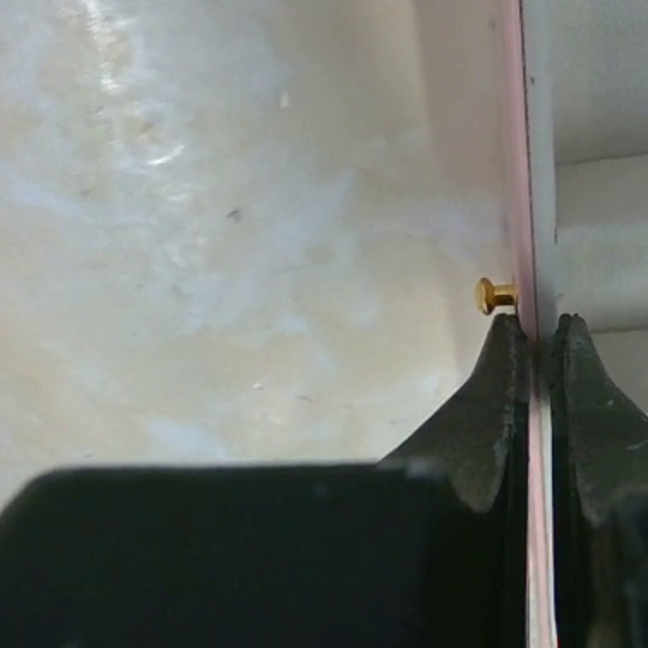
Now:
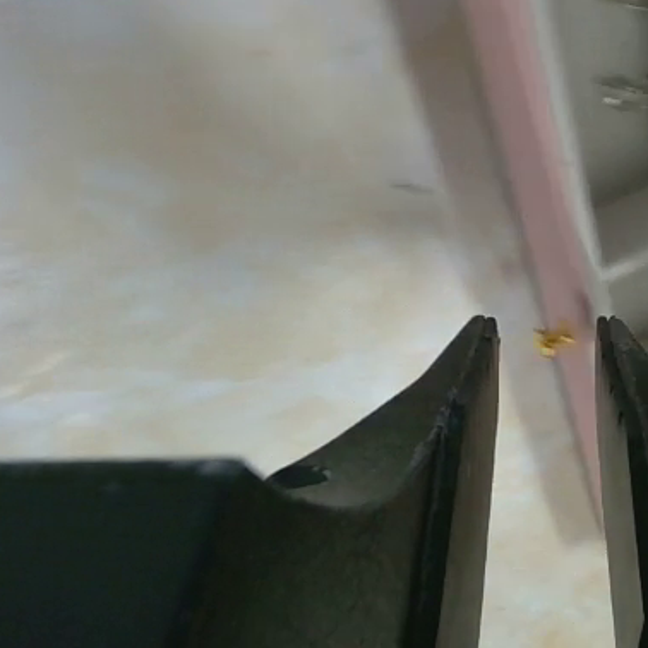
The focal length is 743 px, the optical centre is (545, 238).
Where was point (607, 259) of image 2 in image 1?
moved
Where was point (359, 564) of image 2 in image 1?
on the gripper
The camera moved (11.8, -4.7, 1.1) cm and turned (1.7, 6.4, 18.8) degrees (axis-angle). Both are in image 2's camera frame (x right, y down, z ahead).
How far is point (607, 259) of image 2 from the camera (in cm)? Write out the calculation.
In image 1: it moved, so can't triangulate
Estimated depth ≈ 15.9 cm
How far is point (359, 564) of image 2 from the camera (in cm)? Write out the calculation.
In image 1: it moves with the camera, so can't triangulate
Estimated depth ≈ 4.8 cm
